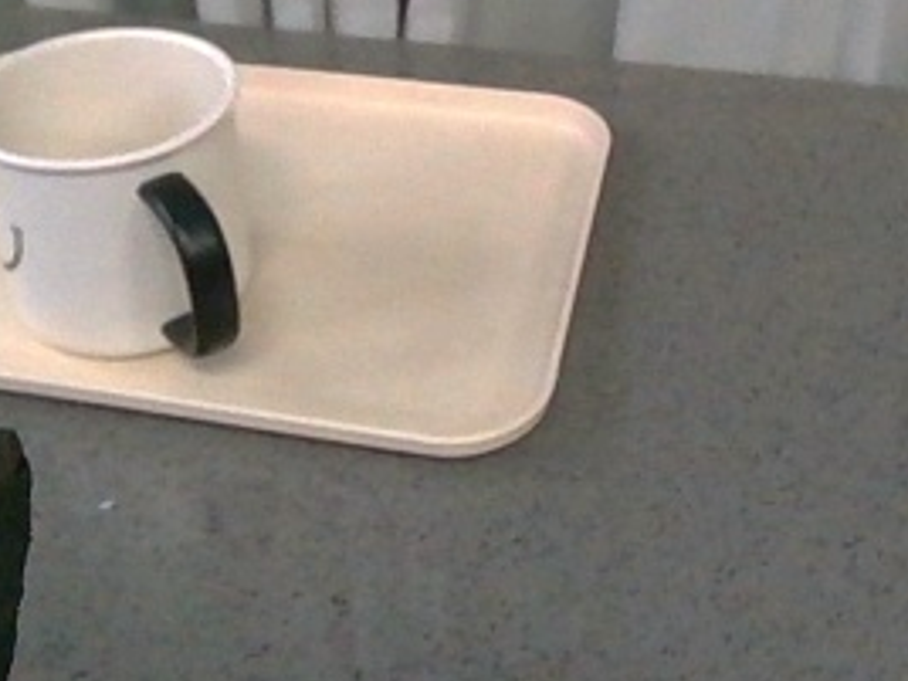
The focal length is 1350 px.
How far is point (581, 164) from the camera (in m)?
0.588
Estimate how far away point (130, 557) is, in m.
0.410
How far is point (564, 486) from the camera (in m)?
0.432
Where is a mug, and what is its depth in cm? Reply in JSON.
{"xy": [106, 127], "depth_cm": 50.6}
